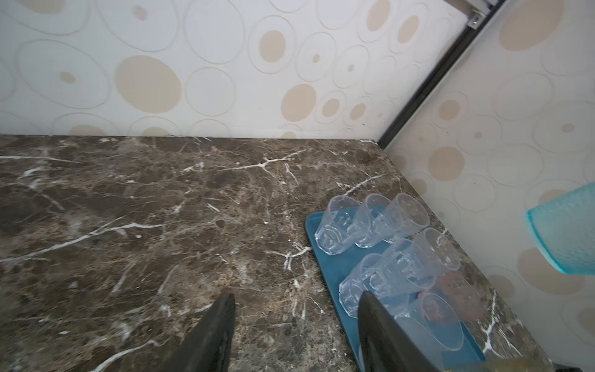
Along the camera's viewing axis, the point at column 281, row 181 is 50 cm out.
The distance between the lens and the point at column 118, row 224 is 32 cm.
Measured in 3D, the distance from the point at column 281, row 181 to the point at column 118, row 224 is 31 cm.
From the viewpoint of this photo, the point at column 512, row 53 is 53 cm away.
